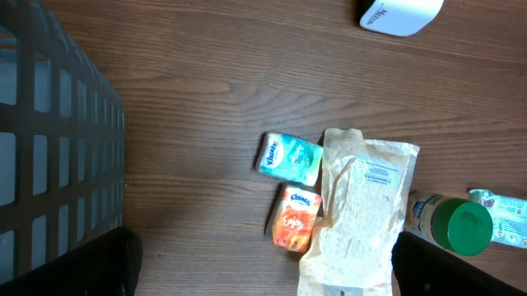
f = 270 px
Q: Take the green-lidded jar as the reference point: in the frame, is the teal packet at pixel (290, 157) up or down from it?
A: up
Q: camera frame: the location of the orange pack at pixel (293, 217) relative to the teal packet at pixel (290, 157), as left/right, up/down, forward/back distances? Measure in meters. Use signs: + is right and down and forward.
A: [0.005, 0.075, 0.004]
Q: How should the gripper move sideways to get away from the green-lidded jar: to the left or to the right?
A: left
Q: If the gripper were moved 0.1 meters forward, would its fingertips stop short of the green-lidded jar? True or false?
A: true
